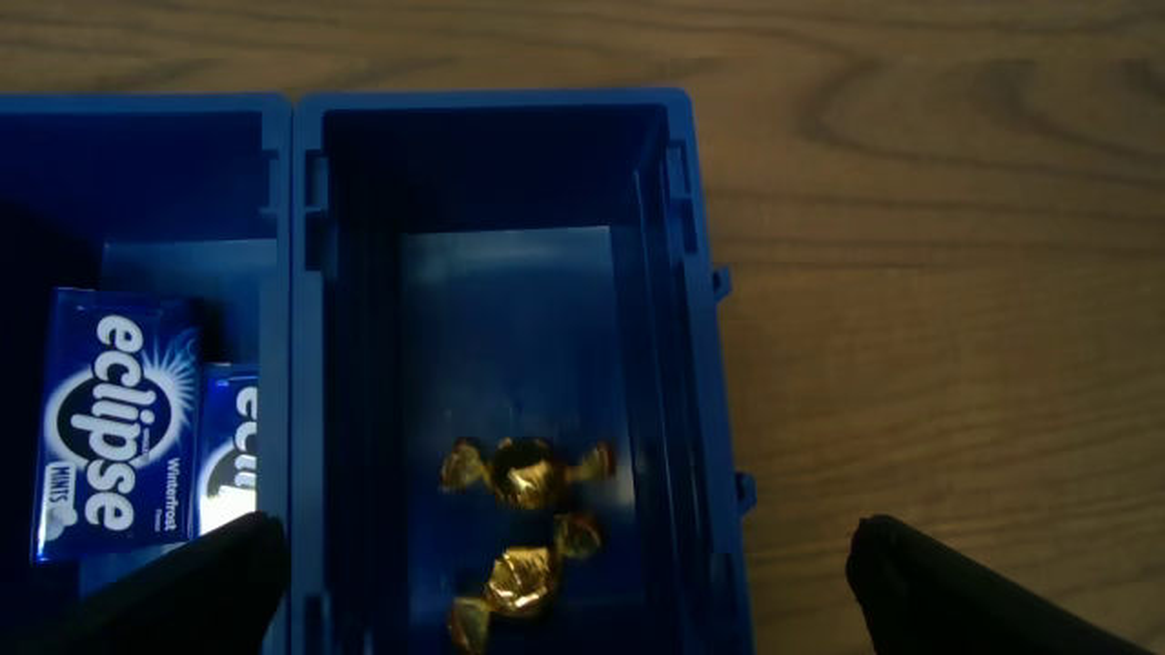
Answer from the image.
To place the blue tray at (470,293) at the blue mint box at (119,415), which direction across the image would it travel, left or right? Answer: left
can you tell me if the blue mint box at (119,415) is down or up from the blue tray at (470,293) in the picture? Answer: down
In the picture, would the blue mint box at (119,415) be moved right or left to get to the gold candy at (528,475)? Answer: right
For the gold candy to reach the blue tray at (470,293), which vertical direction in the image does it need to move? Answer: up
